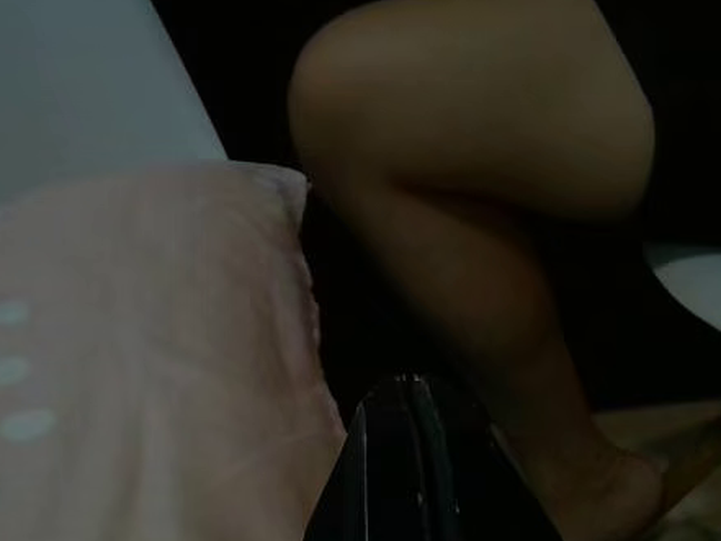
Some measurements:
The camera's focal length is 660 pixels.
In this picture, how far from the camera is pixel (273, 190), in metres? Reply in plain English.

Seen from the camera, pixel (273, 190) lies at a depth of 0.354 m.

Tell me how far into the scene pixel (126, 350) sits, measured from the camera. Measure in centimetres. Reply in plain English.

In this image, the depth of pixel (126, 350) is roughly 21.9 cm.

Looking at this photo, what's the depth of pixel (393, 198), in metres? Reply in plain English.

The distance from the camera to pixel (393, 198) is 0.439 m.

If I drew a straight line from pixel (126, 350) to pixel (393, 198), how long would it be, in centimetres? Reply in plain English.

Straight-line distance, pixel (126, 350) to pixel (393, 198): 25.2 cm.

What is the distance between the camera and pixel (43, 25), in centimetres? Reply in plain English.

From where the picture was taken, pixel (43, 25) is about 38.5 cm away.

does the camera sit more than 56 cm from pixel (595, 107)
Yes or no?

No

